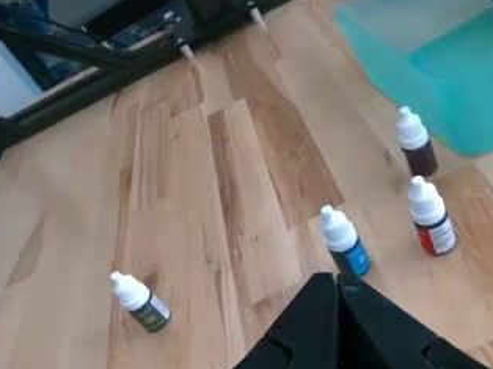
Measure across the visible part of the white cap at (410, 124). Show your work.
True span ≈ 2.5 cm
Opposite edges: (408, 108), (414, 148)
Apparent span = sqrt((414 - 408)^2 + (148 - 108)^2) = 40 px
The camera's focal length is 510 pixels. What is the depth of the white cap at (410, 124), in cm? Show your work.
Distance = focal length * true span / apparent span = 510 * 2.5 / 40 = 31.9 cm
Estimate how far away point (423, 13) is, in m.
0.439
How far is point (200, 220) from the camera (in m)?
0.400
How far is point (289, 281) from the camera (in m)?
0.312
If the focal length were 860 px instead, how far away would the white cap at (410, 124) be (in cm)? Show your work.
Distance = focal length * true span / apparent span = 860 * 2.5 / 40 = 53.8 cm
